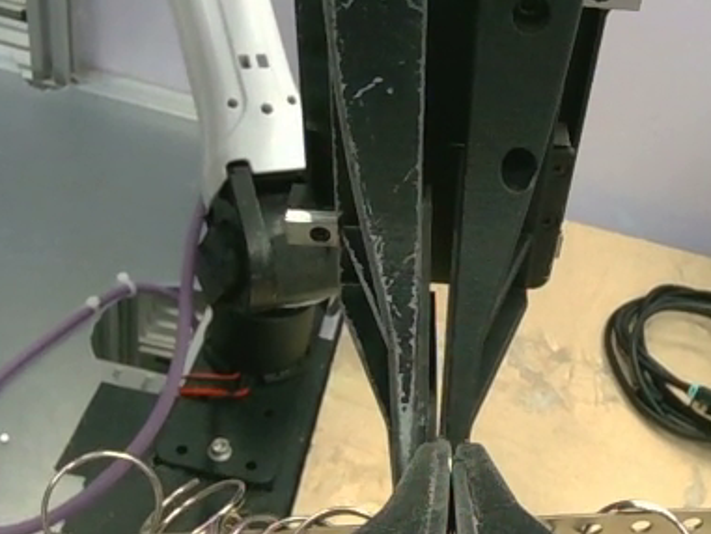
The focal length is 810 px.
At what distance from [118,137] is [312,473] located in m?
0.36

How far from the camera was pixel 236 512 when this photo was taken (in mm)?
458

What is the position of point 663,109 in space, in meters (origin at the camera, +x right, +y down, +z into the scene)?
(0.271, -0.139, 0.688)

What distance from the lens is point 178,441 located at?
0.48 metres

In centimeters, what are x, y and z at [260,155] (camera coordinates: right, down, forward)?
(-5.0, -6.0, 45.1)

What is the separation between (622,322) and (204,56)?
37.2cm

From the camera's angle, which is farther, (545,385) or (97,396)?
(545,385)

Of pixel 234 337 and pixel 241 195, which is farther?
pixel 234 337

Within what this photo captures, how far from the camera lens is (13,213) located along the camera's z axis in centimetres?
61.5

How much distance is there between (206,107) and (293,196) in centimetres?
7.6

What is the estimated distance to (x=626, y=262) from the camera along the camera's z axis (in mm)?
708

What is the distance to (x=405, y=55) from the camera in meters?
0.17

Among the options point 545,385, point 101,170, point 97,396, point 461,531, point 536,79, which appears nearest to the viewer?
point 461,531

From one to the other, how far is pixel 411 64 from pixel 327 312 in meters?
0.42

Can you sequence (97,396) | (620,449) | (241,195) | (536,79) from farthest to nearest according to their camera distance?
(620,449) → (97,396) → (241,195) → (536,79)

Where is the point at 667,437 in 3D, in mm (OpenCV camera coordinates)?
(224, 123, 555)

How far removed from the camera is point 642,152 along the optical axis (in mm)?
715

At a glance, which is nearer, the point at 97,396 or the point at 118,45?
the point at 97,396

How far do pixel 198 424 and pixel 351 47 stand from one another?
36.6 cm

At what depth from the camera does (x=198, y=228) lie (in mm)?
475

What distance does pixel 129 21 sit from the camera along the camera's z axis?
29.05 inches

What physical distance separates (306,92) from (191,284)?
0.971ft

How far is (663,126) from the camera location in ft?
2.29
